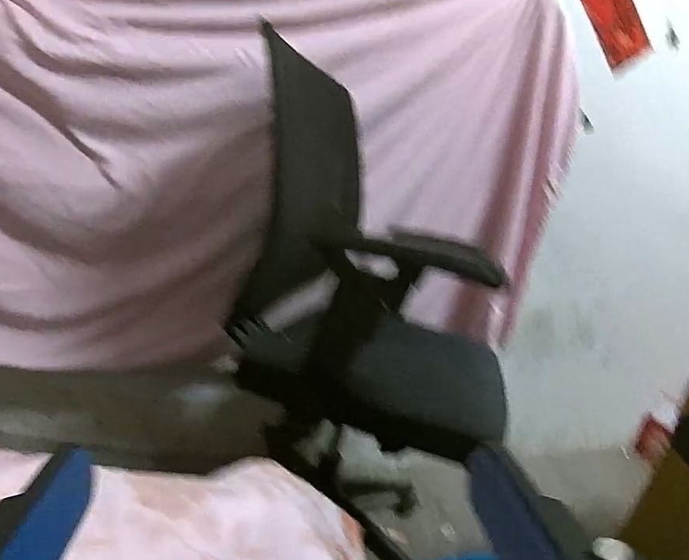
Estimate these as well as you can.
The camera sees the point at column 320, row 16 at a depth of 95.2 cm.
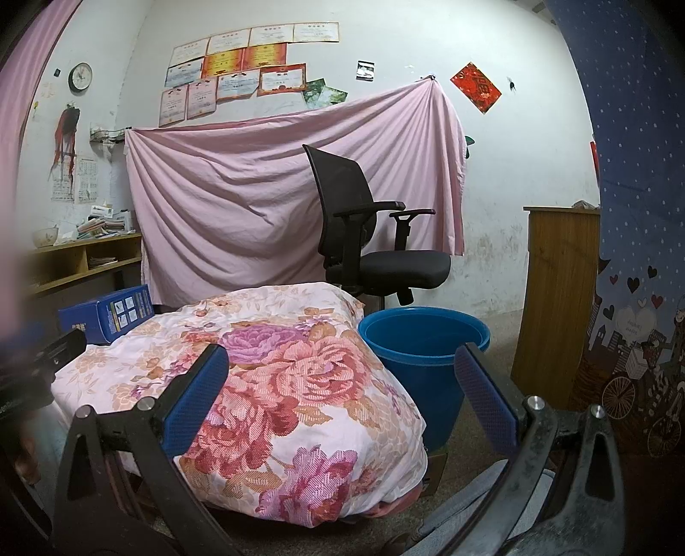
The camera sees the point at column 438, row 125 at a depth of 122.2 cm.
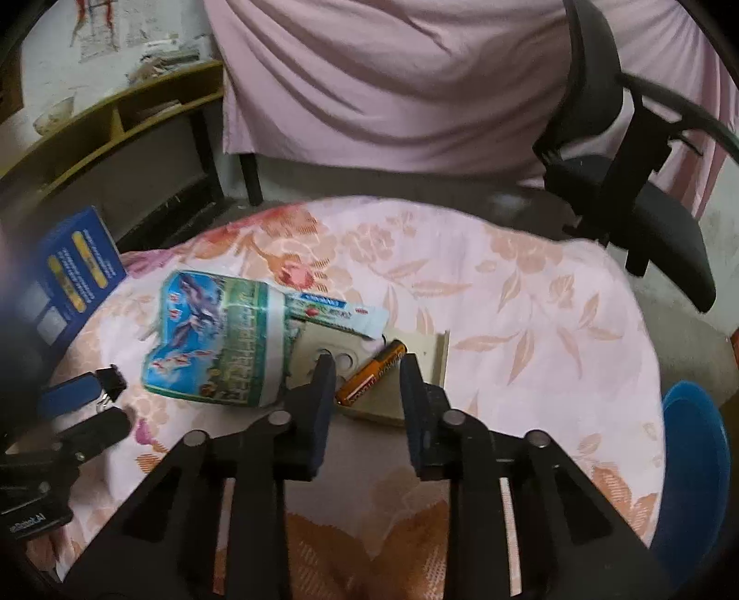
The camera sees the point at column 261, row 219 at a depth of 20.9 cm.
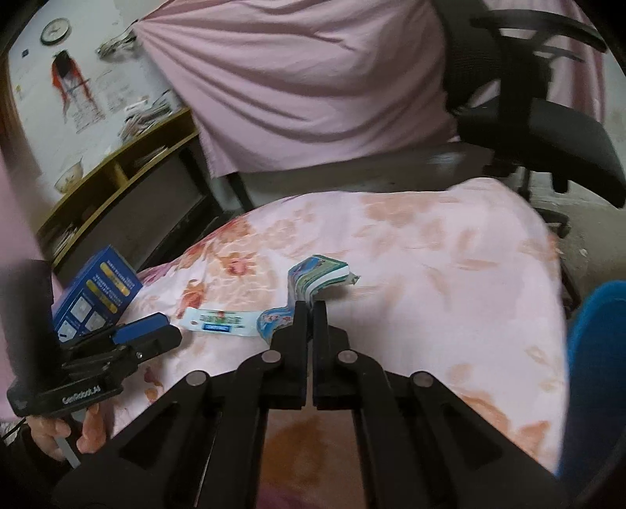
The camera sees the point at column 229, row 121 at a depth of 89.8 cm.
